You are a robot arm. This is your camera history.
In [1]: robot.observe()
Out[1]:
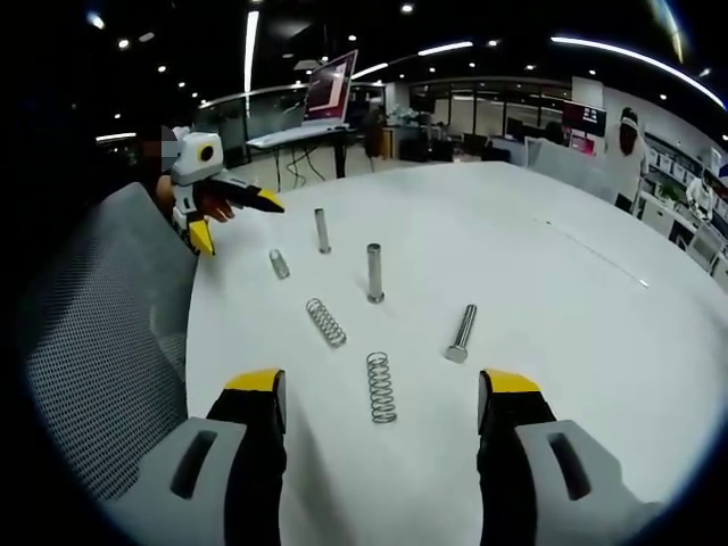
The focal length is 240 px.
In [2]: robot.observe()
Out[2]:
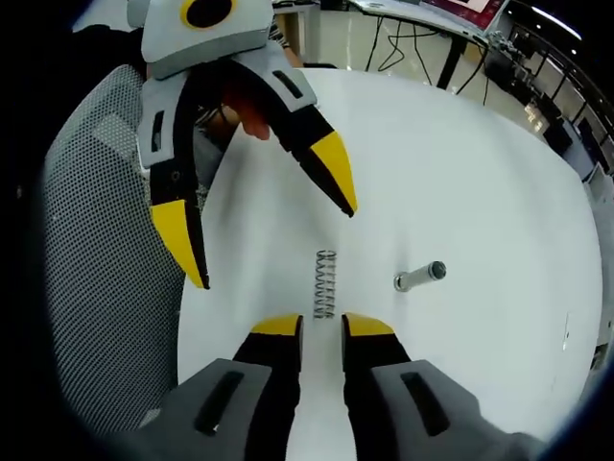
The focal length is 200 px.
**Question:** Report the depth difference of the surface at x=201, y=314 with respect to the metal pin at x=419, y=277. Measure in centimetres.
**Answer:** 3.5 cm

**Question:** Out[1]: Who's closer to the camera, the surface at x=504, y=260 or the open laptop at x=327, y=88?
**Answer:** the surface at x=504, y=260

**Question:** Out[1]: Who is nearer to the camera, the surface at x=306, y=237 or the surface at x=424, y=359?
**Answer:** the surface at x=424, y=359

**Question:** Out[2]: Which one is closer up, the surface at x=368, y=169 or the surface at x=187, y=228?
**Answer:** the surface at x=187, y=228

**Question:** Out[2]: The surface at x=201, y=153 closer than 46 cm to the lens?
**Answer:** yes

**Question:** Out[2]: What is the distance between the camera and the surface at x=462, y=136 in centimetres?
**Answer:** 21.9 cm

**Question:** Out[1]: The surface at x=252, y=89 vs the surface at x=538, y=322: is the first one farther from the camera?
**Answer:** yes

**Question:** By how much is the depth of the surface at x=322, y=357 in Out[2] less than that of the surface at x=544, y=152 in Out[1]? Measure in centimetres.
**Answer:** 74.8 cm

